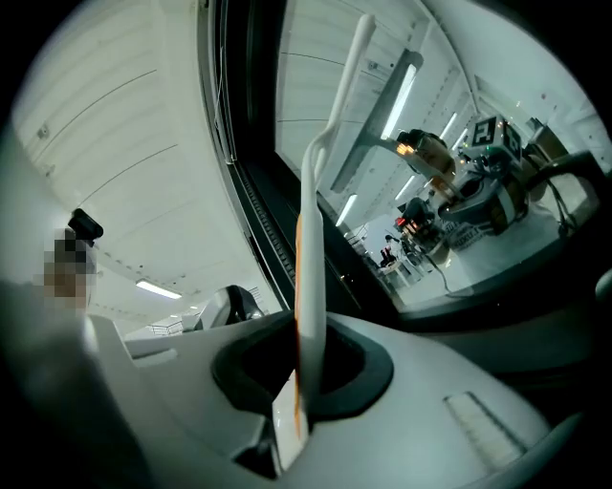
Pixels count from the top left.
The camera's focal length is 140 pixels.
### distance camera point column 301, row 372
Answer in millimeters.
70mm

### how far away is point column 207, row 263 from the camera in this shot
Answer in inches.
100.1in

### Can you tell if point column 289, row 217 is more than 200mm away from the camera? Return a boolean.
true

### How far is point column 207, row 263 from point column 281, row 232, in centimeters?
298.3cm

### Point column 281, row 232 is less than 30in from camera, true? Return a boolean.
true

